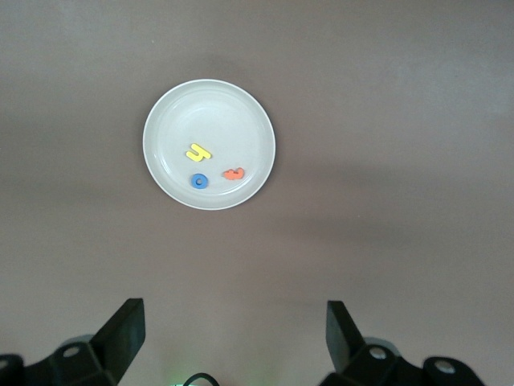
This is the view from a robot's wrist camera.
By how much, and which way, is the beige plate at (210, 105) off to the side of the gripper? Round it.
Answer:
Left: 6 cm.
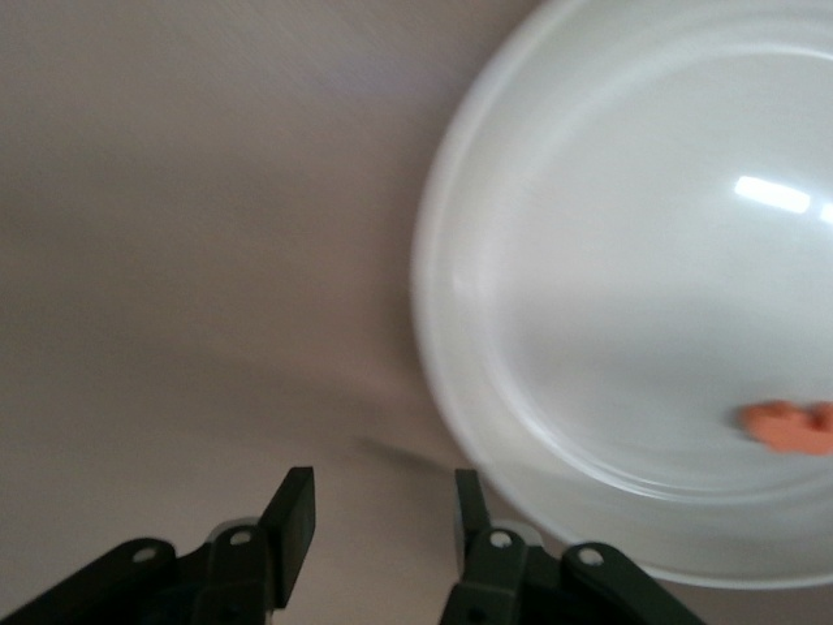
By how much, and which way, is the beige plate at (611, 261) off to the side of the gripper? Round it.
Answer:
Right: 7 cm.
